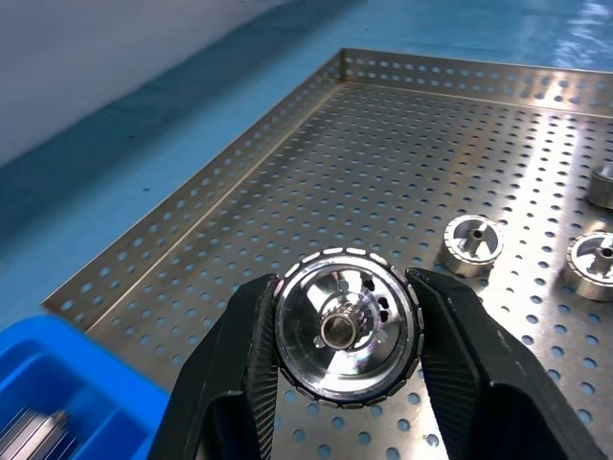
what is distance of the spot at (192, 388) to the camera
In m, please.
About 0.062 meters.
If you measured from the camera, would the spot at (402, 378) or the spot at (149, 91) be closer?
The spot at (402, 378).
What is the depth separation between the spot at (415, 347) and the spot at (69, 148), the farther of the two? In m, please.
About 0.367 meters.
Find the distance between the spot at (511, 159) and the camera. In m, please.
About 0.331 meters.
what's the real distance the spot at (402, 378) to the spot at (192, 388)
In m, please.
About 0.046 meters.
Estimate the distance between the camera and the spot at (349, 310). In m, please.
About 0.086 meters.
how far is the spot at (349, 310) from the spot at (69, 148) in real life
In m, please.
About 0.487 meters.
